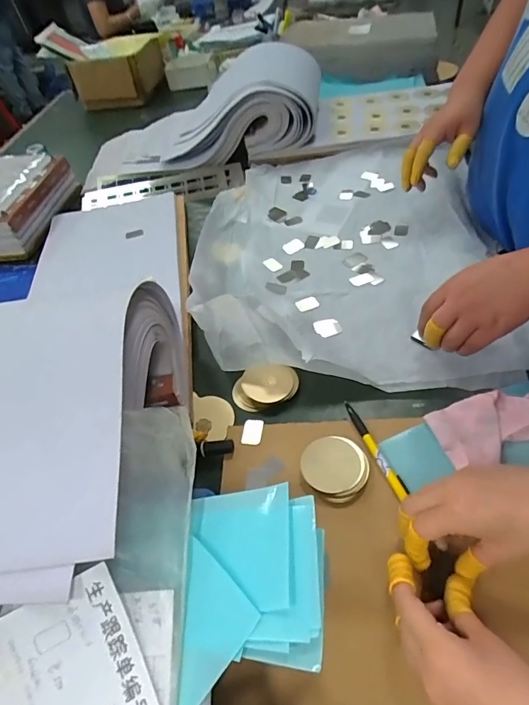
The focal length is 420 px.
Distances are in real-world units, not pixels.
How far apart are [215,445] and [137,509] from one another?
129 millimetres

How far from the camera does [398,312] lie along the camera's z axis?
59.1 centimetres

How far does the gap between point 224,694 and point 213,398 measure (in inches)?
11.38

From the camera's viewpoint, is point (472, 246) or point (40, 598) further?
point (472, 246)

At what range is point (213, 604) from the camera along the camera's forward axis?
314mm

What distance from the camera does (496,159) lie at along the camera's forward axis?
601 mm

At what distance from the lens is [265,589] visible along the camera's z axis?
0.305m

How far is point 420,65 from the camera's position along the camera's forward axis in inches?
40.67

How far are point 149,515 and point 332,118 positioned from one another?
895 mm

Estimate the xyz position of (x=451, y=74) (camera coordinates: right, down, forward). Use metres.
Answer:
(0.749, -1.116, 1.677)

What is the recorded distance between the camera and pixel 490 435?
43.1 cm

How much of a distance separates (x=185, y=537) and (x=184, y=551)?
0.034 ft

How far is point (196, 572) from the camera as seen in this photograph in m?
0.331

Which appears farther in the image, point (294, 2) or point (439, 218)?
point (294, 2)

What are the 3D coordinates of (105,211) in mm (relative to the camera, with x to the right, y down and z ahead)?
(-321, -284, 843)

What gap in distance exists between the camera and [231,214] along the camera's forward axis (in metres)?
0.786

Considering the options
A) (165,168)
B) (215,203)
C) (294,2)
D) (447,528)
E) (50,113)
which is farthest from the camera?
(294,2)

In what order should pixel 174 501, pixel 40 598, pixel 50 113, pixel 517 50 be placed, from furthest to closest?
pixel 50 113
pixel 517 50
pixel 174 501
pixel 40 598

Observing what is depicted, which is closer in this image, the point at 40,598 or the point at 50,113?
the point at 40,598

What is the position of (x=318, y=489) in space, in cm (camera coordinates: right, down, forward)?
(5.3, 13.7, 41.7)

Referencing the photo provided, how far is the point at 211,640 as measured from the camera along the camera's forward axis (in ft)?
0.993

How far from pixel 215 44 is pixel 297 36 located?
0.958ft

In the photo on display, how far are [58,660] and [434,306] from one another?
0.469 m
